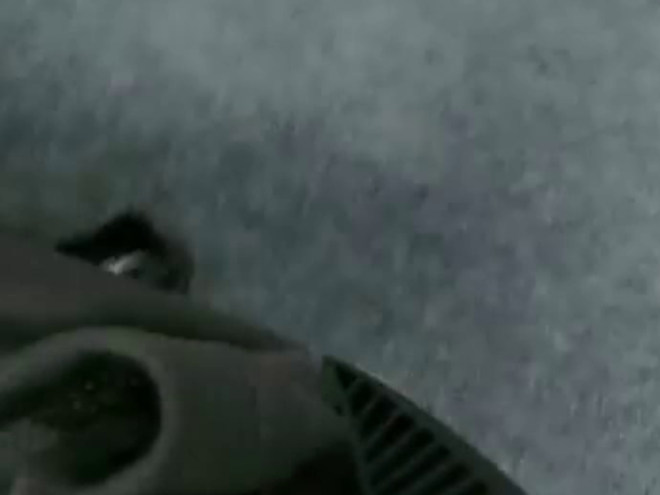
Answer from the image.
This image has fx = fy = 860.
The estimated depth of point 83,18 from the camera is 13.8 in.
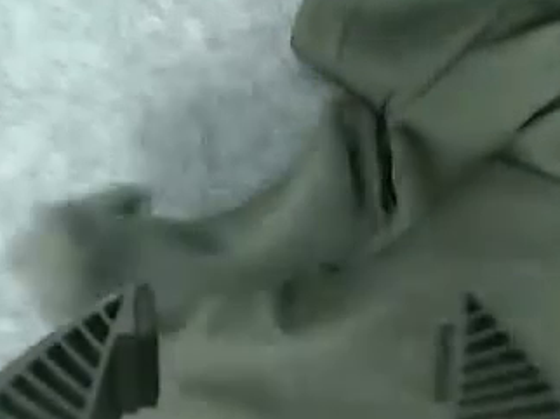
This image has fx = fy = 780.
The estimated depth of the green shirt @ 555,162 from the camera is 10.1 in.
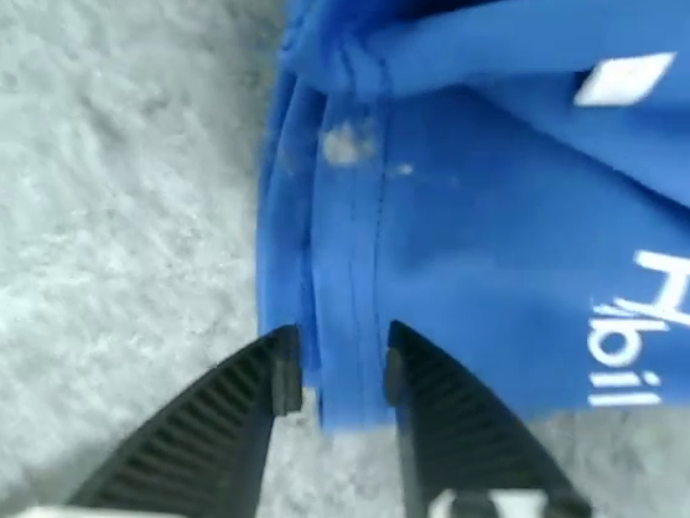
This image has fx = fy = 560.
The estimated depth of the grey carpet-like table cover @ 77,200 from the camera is 5.5 in.
